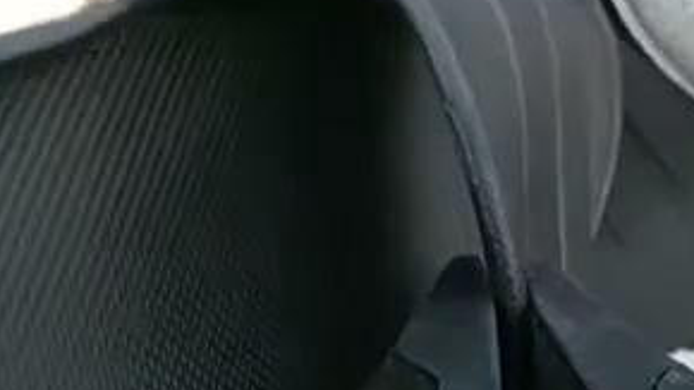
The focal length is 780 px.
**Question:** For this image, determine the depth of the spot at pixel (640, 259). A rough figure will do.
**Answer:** approx. 24in

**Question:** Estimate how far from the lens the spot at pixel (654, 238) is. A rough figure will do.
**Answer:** approx. 24in

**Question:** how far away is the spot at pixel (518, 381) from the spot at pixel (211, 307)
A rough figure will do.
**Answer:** approx. 2in

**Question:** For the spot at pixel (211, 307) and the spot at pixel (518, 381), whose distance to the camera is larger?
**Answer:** the spot at pixel (211, 307)

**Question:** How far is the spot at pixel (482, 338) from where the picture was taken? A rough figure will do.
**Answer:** approx. 3in

